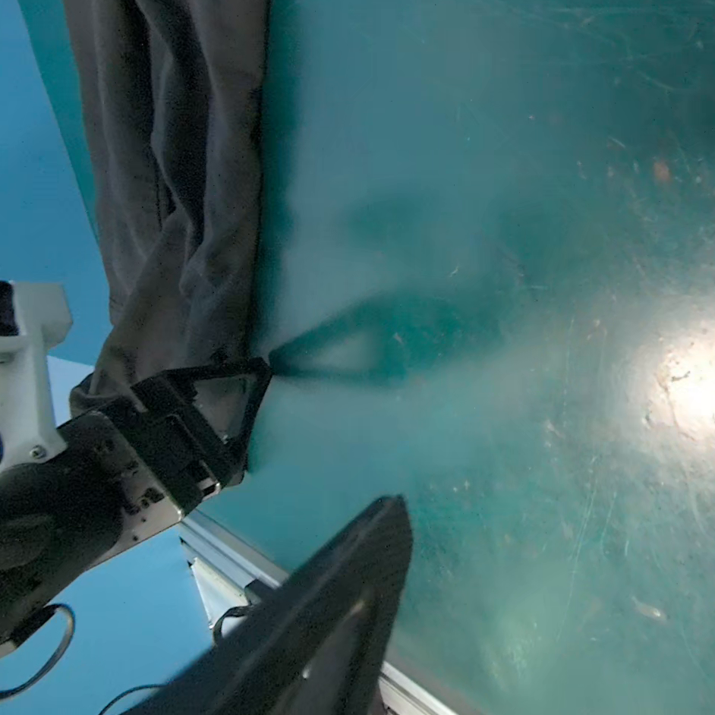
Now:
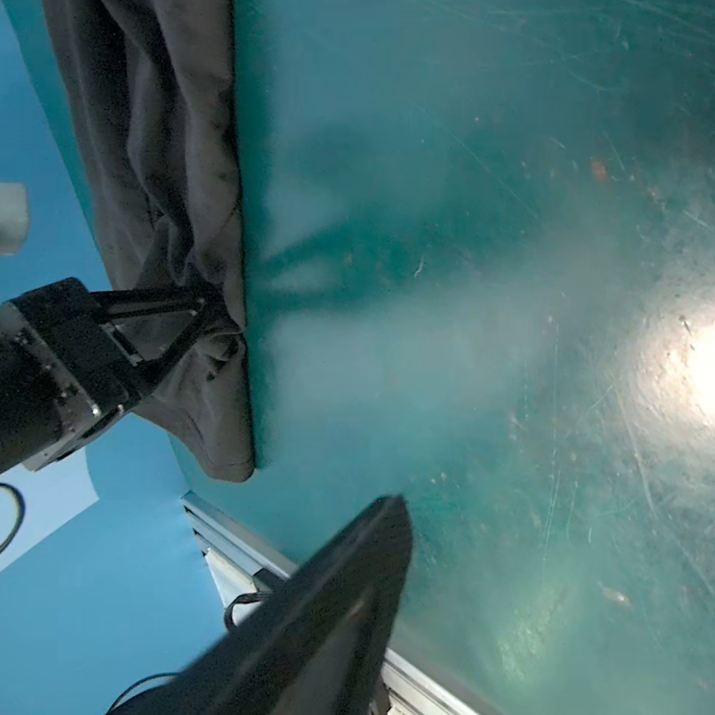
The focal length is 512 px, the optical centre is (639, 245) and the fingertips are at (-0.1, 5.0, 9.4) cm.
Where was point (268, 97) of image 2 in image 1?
[299, 92]
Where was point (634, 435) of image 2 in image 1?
[683, 444]
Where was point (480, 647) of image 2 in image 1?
[494, 665]
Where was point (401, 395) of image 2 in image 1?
[425, 399]
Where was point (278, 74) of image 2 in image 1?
[314, 68]
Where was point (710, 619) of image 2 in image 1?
out of view
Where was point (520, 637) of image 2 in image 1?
[540, 655]
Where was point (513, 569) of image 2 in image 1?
[538, 583]
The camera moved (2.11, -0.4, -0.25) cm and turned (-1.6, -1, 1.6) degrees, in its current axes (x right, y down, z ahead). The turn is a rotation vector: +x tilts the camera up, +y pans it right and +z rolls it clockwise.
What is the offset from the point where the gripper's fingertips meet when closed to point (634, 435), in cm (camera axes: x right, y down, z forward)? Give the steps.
Same point in image 1: (683, 444)
Lens distortion: small
Corrected for the turn = (683, 444) rotated by (1.6, 1, -1.6) degrees = (697, 427)
Parallax in x = 697 − 634 = 63 px
Pixels from centre = 697 − 639 = 58 px
Depth = (focal length × move right − pixels from centre × move ahead) ÷ parallax = (512 × 2.11 − 58 × (-0.25)) ÷ 63 = (1080.32 − (-14.5)) ÷ 63 = 1094.82 ÷ 63 = 17.4 cm
Right of the camera ≈ -0.2 cm
Down from the camera ≈ 6.0 cm
Offset = (right, down, depth) − fingertips = (-0.2, 6.0, 17.4) − (-0.1, 5.0, 9.4) = (-0.1, 1.0, 8.0) cm
If I closed now, would that point be between the fingertips? no
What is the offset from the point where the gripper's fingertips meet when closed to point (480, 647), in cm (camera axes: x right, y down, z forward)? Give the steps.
Same point in image 1: (494, 665)
Lens distortion: small
Corrected for the turn = (494, 665) rotated by (1.6, 1, -1.6) degrees = (518, 643)
Parallax in x = 518 − 480 = 38 px
Pixels from centre = 518 − 639 = -121 px
Depth = (focal length × move right − pixels from centre × move ahead) ÷ parallax = (512 × 2.11 − (-121) × (-0.25)) ÷ 38 = (1080.32 − 30.25) ÷ 38 = 1050.07 ÷ 38 = 27.6 cm
Right of the camera ≈ -8.7 cm
Down from the camera ≈ 20.4 cm
Offset = (right, down, depth) − fingertips = (-8.7, 20.4, 27.6) − (-0.1, 5.0, 9.4) = (-8.6, 15.4, 18.2) cm
If I closed now, would that point be between the fingertips? no
